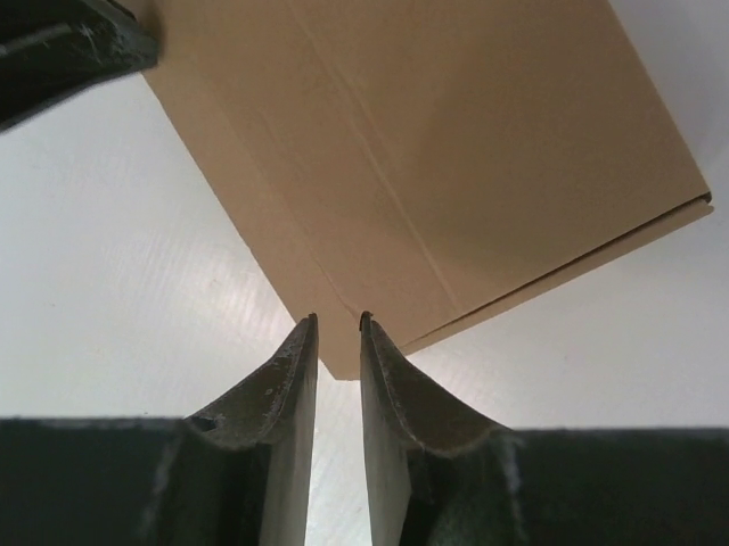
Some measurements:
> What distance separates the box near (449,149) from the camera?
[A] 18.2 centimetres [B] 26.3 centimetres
[A] 18.2 centimetres
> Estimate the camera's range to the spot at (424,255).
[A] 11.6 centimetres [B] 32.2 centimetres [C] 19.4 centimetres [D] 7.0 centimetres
[C] 19.4 centimetres
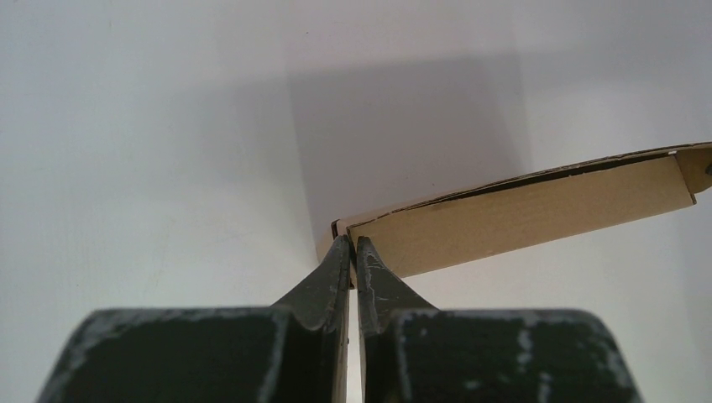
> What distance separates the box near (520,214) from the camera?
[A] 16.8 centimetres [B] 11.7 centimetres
[A] 16.8 centimetres
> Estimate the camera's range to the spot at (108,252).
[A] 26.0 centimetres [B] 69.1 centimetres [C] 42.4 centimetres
[A] 26.0 centimetres
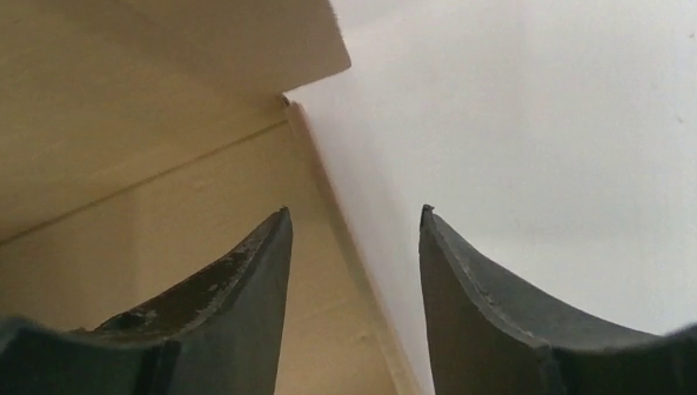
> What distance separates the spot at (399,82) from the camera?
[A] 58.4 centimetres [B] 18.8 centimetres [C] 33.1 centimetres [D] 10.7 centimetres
[B] 18.8 centimetres
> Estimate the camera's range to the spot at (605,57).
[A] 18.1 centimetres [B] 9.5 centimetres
[A] 18.1 centimetres
